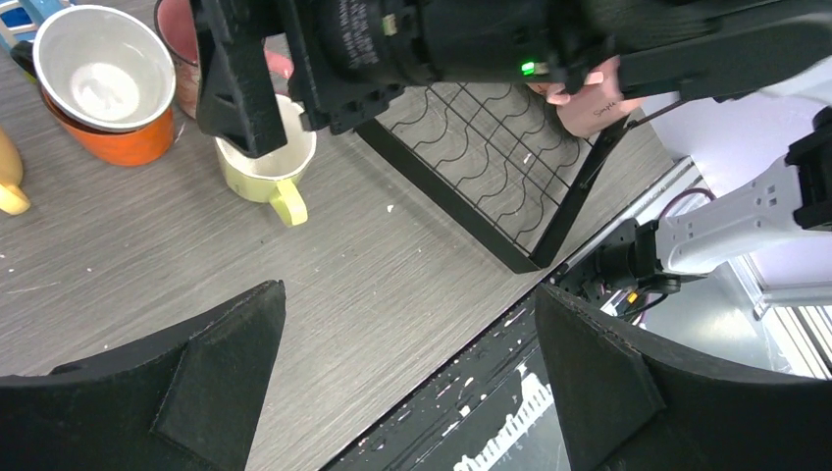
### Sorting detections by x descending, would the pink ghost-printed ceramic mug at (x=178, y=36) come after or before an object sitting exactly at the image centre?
After.

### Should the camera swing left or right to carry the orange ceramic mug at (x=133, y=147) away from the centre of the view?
Right.

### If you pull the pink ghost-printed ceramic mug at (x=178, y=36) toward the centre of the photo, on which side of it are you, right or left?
Right.

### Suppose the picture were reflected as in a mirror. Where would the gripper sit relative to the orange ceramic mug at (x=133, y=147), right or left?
Left.

